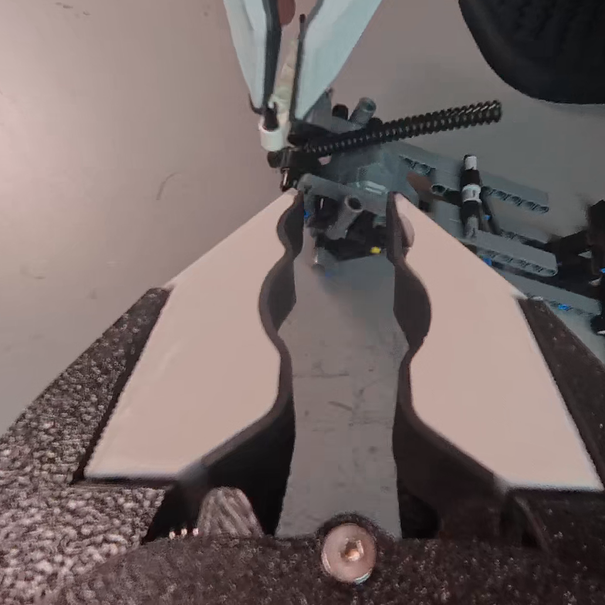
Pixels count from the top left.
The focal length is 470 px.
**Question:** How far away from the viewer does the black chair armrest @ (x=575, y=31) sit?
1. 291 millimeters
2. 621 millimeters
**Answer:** 1. 291 millimeters

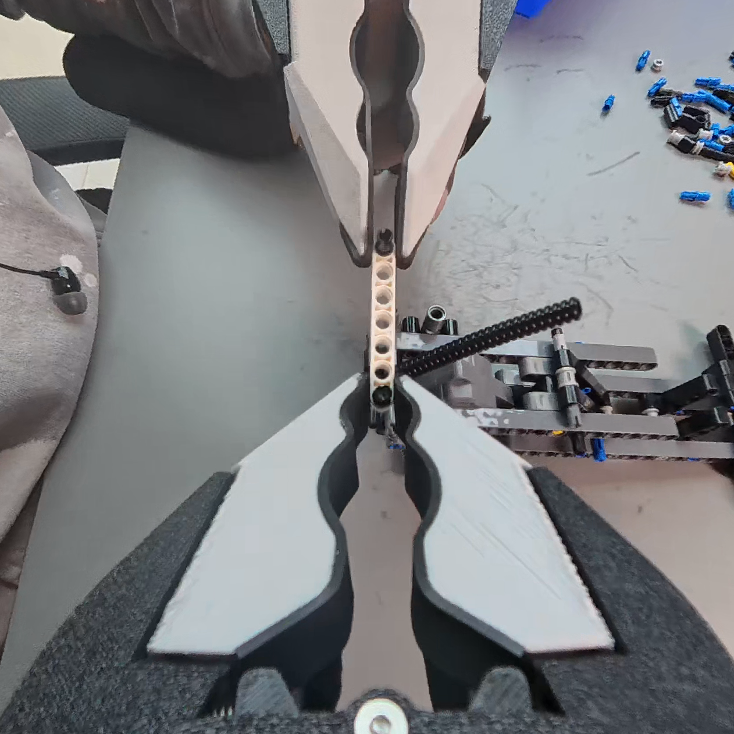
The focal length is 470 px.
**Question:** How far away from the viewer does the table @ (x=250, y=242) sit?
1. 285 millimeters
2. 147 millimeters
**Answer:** 1. 285 millimeters

